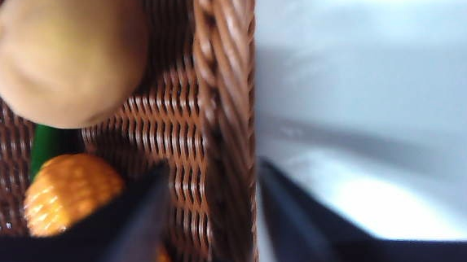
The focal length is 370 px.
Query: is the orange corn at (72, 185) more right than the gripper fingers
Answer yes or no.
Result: no
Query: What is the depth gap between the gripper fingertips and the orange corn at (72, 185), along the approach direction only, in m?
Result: 0.032 m
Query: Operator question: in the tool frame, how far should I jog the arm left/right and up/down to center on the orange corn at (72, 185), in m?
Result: left 0.067 m; down 0.030 m
